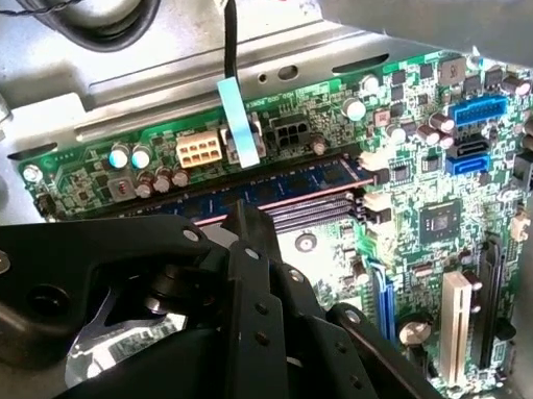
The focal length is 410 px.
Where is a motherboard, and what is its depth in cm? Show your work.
Pixel: (397, 172)
Edge pixels: (86, 144), (523, 241)
Apparent span = √((523 − 86)² + (241 − 144)²) = 448 px
Physical span ≈ 23.2 cm
Distance from the camera = focal length × physical span ÷ apparent span = 410 × 23.2 ÷ 448 = 21.2 cm
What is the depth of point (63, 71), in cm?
18.4
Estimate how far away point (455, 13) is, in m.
0.080
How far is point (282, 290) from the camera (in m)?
0.117
